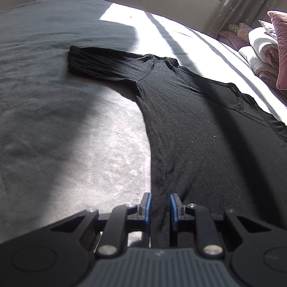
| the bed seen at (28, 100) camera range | 19.0 centimeters. |
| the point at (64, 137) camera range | 17.3 centimeters. |
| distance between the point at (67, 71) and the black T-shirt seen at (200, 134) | 22.6 centimeters. |
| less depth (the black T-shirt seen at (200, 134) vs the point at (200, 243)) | The point at (200, 243). |
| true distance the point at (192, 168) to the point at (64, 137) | 14.3 centimeters. |
